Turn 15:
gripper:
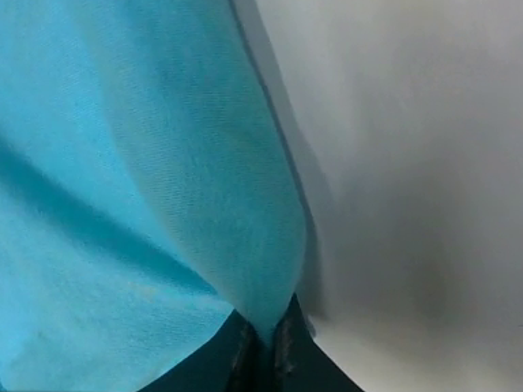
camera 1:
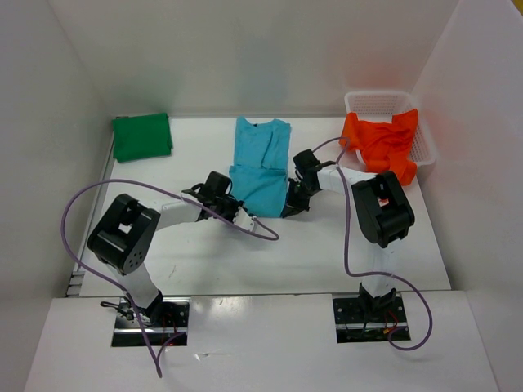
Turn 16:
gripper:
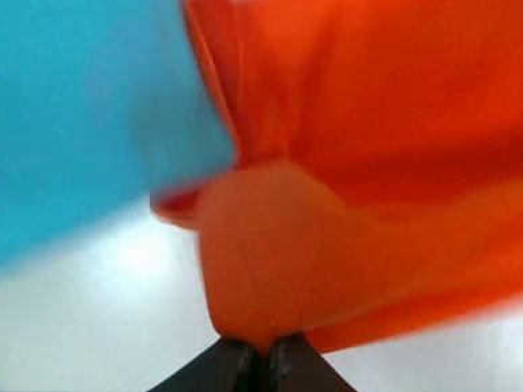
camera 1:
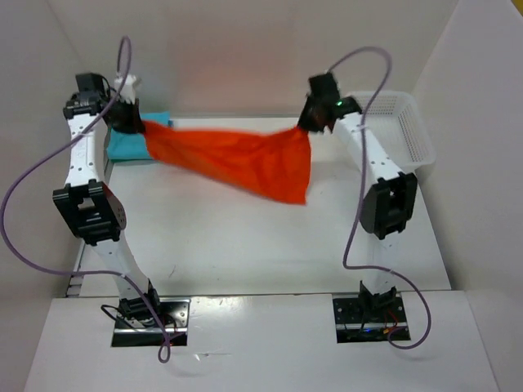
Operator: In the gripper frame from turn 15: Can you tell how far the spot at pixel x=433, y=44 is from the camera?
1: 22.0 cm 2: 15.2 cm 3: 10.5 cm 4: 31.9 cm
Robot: 3
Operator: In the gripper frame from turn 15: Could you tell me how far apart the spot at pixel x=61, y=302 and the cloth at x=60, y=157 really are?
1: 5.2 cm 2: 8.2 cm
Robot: 1
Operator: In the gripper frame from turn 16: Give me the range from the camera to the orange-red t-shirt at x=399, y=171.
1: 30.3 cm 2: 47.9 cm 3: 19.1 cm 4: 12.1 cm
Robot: 1
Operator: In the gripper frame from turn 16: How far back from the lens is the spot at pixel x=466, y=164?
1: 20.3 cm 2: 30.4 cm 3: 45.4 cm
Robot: 2
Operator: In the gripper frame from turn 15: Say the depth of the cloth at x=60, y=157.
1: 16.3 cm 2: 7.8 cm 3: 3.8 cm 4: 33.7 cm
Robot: 1
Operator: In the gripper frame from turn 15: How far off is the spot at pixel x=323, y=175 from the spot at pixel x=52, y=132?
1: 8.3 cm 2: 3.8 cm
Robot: 1
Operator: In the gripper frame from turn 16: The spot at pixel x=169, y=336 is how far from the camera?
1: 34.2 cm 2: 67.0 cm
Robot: 1
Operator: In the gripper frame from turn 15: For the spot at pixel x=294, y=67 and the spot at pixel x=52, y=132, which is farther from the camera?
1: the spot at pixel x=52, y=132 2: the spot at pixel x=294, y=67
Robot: 1
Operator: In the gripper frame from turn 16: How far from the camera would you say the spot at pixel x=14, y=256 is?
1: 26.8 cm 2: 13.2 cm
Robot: 1
